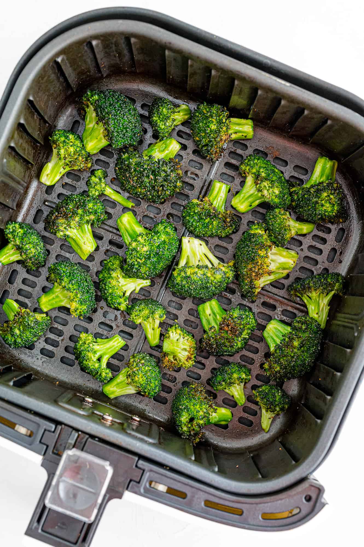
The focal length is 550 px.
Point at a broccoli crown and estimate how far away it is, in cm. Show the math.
Pixel: (295, 350)
Endpoints: (274, 380), (315, 319)
Size in the image = sqrt((315 - 274)**2 + (380 - 319)**2) = 73 px
Actual size ~ 4.8 cm
Depth = focal length * actual size / size in the image = 550 * 4.8 / 73 = 36.2 cm
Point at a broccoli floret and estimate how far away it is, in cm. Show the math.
Pixel: (260, 261)
Endpoints: (253, 301), (264, 224)
Size in the image = sqrt((264 - 253)**2 + (301 - 224)**2) = 78 px
Actual size ~ 5.0 cm
Depth = focal length * actual size / size in the image = 550 * 5.0 / 78 = 35.3 cm
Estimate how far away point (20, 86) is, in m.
0.310
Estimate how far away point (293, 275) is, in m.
0.373
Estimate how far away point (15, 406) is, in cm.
30.4
